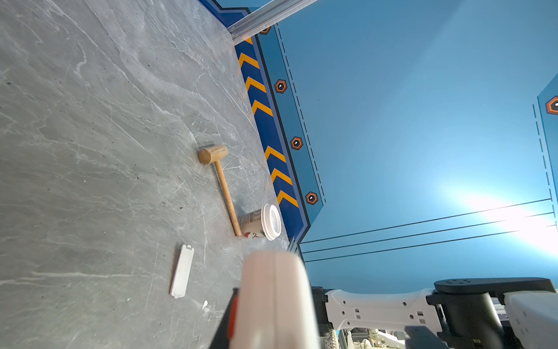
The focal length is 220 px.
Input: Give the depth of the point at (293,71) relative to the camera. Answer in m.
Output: 0.759 m.
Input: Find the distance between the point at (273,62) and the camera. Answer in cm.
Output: 76.9 cm.
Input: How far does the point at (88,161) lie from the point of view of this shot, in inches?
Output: 8.3 in.
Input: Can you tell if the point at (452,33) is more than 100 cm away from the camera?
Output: No.
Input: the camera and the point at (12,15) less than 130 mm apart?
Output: No.
